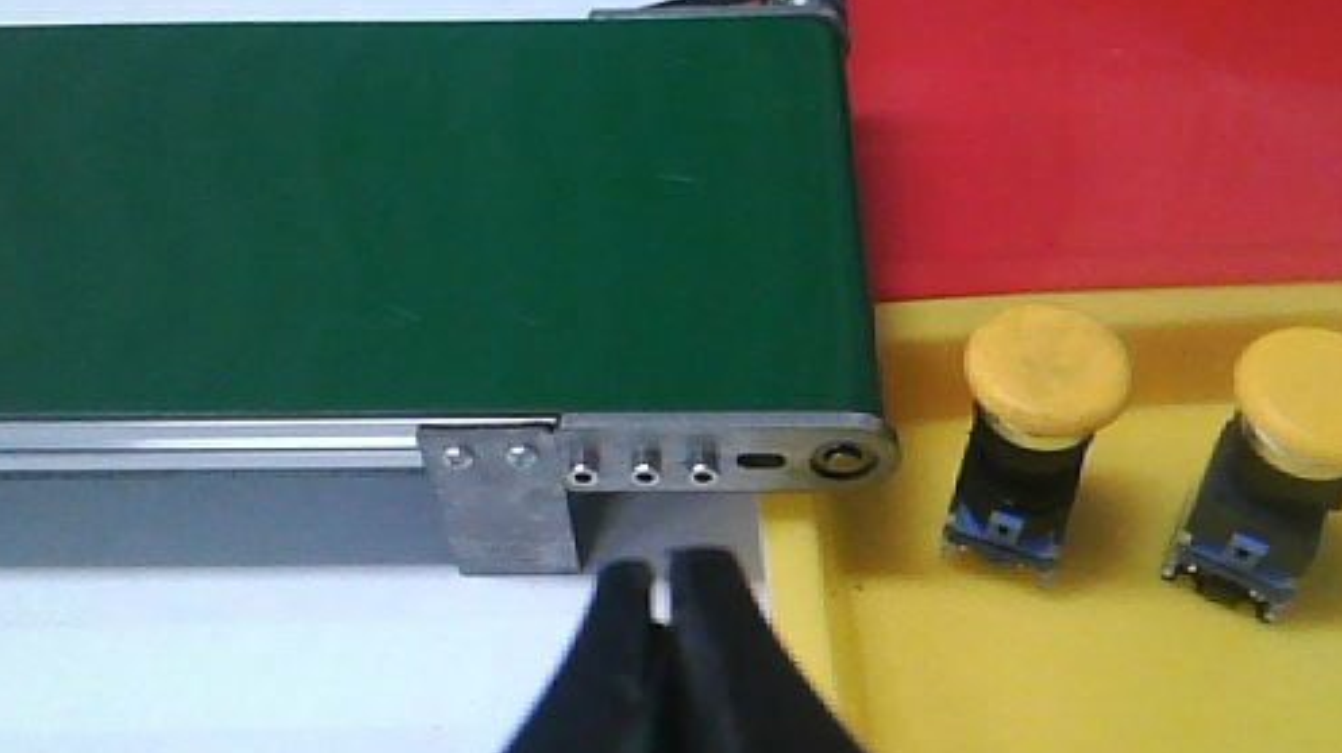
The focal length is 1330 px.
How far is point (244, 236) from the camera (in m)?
0.355
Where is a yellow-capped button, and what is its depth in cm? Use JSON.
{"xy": [1046, 368], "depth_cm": 30.8}
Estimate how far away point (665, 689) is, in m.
0.090
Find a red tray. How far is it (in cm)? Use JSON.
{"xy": [1184, 44], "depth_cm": 49.6}
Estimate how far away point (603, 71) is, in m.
0.392
